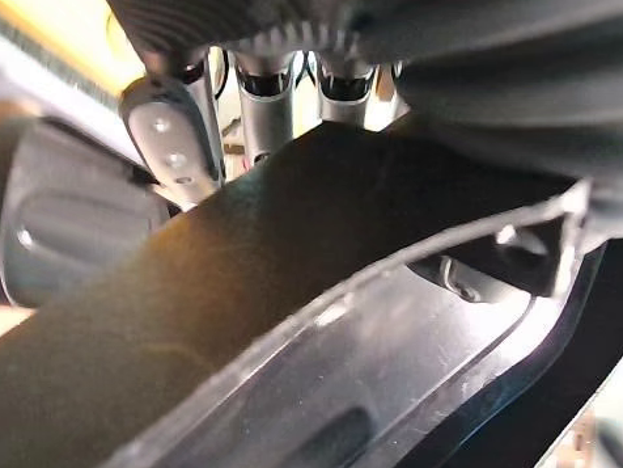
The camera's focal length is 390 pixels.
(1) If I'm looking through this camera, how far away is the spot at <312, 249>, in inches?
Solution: 2.6 in
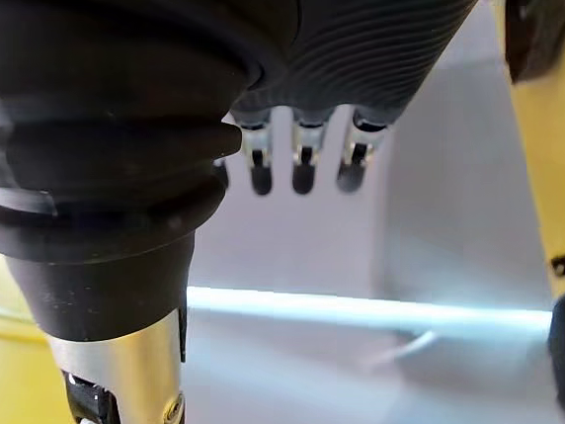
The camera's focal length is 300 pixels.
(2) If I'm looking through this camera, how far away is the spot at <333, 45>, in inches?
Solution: 2.8 in
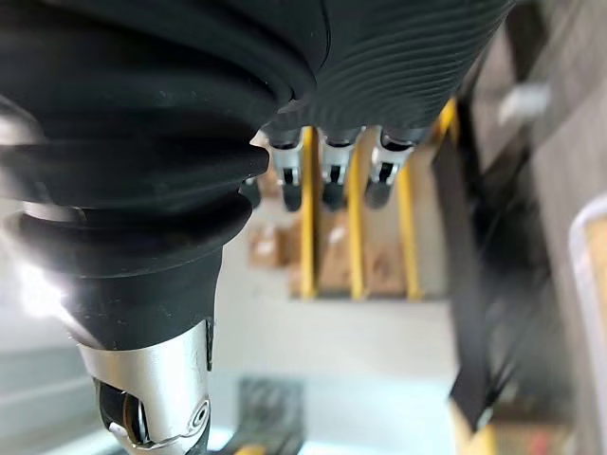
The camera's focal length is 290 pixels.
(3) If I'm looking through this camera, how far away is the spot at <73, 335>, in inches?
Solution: 2.8 in
